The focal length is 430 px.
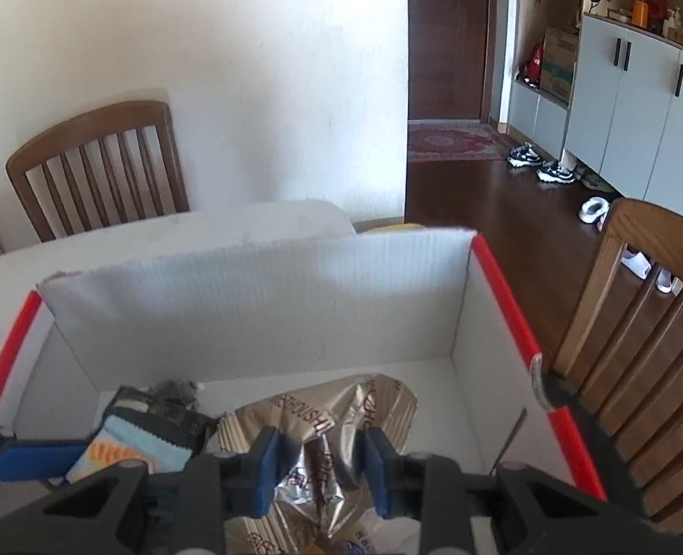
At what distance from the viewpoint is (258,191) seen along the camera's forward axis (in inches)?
45.96

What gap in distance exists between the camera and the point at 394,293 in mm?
260

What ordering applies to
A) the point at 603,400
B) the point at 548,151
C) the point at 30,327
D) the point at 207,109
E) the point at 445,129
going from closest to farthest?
1. the point at 30,327
2. the point at 603,400
3. the point at 207,109
4. the point at 548,151
5. the point at 445,129

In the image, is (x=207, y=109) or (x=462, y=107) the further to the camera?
(x=462, y=107)

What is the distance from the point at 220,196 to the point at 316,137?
12.10 inches

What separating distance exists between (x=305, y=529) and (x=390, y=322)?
164 millimetres

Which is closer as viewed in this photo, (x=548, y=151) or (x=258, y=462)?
(x=258, y=462)

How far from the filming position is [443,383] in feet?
0.935

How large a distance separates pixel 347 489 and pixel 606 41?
222.5 cm

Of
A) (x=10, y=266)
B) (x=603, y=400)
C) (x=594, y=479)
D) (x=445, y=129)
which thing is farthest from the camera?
(x=445, y=129)

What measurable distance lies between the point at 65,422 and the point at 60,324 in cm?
6.5

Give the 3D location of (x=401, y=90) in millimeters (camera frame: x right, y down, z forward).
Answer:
(158, -497, 1057)

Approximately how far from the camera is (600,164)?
1825 millimetres

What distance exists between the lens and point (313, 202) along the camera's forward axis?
0.486 metres

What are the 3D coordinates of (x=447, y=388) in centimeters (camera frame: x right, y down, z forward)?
(7.3, 7.4, 28.2)

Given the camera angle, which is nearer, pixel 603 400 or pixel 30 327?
pixel 30 327

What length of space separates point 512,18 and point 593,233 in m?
1.453

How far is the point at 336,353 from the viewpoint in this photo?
28.9 cm

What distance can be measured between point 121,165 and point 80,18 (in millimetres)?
419

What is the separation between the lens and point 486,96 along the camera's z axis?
2677mm

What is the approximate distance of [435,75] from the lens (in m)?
2.569

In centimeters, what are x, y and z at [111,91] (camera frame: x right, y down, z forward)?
(-56.0, -48.8, 90.1)

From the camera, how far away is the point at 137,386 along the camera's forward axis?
28.7 cm
